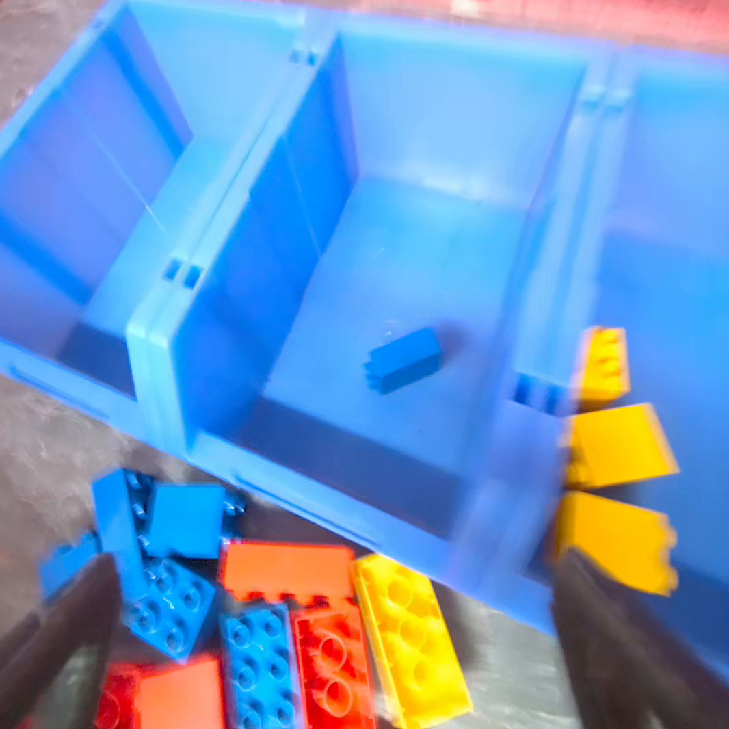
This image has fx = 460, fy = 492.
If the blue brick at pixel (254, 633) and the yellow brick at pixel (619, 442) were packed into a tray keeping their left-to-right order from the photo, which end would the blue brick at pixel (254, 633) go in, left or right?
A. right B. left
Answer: B
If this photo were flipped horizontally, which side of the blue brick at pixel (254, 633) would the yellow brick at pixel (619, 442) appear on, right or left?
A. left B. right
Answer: A
